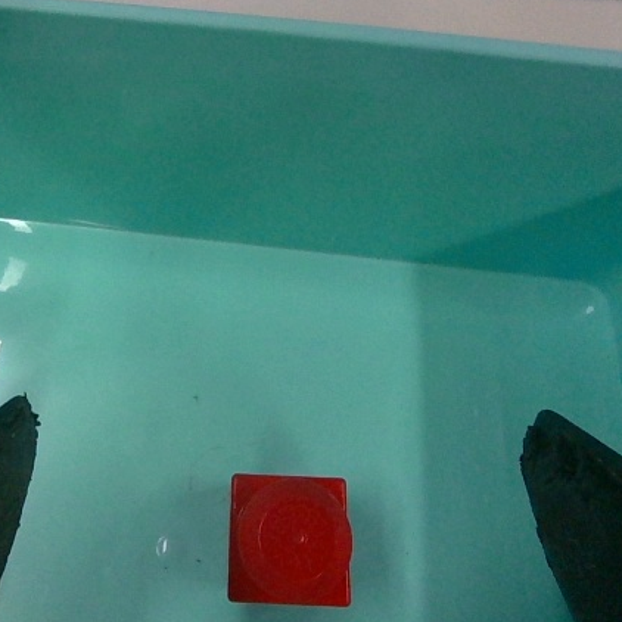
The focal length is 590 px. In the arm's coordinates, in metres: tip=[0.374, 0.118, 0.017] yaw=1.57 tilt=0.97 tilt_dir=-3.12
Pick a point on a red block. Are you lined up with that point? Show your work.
Red block: pixel (291, 529)
Going straight down, the gripper lands at: (265, 469)
Offset right in the picture ≈ 0.006 m
Offset up in the picture ≈ -0.014 m
Picture right, in the arm's axes = (cos(yaw), sin(yaw)) = (cos(1.57), sin(1.57)) = (0.001, 1.000)
Picture up, in the arm's axes = (-sin(yaw), cos(yaw)) = (-1.000, 0.001)
Move = offset right × picture right + offset up × picture up = 0.006 × (0.001, 1.000) + (-0.014) × (-1.000, 0.001) = (0.014, 0.006) m
New position = tip + move = (0.374, 0.118) + (0.014, 0.006) = (0.388, 0.124) m
Length of the move = √(0.014² + 0.006²) = 0.015 m
Lined up (within 0.02 m)? 0.015 < 0.02, so yes
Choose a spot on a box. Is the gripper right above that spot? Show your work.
Box: pixel (254, 243)
Going straight down, the gripper lands at: (265, 469)
Offset right in the picture ≈ -0.002 m
Offset up in the picture ≈ 0.092 m
Picture right, in the arm's axes = (cos(yaw), sin(yaw)) = (cos(1.57), sin(1.57)) = (0.001, 1.000)
Picture up, in the arm's axes = (-sin(yaw), cos(yaw)) = (-1.000, 0.001)
Move = offset right × picture right + offset up × picture up = -0.002 × (0.001, 1.000) + 0.092 × (-1.000, 0.001) = (-0.092, -0.002) m
New position = tip + move = (0.374, 0.118) + (-0.092, -0.002) = (0.282, 0.116) m
Length of the move = √((-0.092)² + (-0.002)²) = 0.092 m
Lined up (within 0.02 m)? 0.092 ≥ 0.02, so no
